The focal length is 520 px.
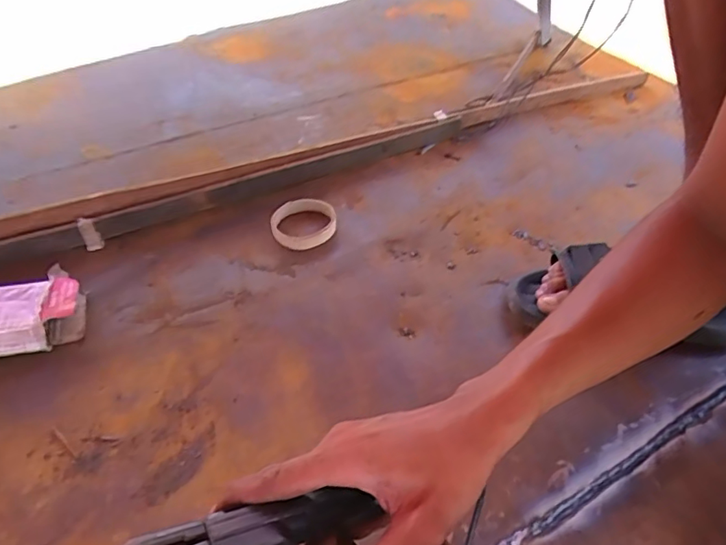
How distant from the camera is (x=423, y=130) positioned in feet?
2.848

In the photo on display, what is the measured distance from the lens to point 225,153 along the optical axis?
0.840 metres

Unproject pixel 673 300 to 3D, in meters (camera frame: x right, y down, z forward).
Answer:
(0.208, 0.018, 0.346)

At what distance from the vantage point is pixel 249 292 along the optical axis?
0.636 meters

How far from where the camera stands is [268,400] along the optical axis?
0.540m

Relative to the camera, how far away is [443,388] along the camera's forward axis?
54.0 cm

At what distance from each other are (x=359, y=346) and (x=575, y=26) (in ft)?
3.454

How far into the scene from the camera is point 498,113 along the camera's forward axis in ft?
3.081

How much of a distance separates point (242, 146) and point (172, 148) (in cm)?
12.0

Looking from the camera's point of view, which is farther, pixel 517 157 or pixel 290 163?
pixel 517 157

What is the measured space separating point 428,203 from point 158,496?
0.518m

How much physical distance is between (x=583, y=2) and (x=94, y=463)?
52.03 inches

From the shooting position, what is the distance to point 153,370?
21.94 inches

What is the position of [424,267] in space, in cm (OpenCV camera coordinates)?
(8.1, -0.6, 67.2)

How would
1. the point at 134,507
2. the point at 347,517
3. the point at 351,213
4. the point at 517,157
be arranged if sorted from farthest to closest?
the point at 517,157 > the point at 351,213 > the point at 134,507 > the point at 347,517

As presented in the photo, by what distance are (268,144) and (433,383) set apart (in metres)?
0.565

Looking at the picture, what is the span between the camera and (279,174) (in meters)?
0.763

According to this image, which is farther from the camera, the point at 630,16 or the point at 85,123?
the point at 85,123

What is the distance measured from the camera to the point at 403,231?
0.725m

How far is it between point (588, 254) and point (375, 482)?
446 millimetres

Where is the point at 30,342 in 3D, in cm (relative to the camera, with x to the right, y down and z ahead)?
(-35.6, 7.5, 55.3)

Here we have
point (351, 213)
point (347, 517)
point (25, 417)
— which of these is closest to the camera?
point (347, 517)
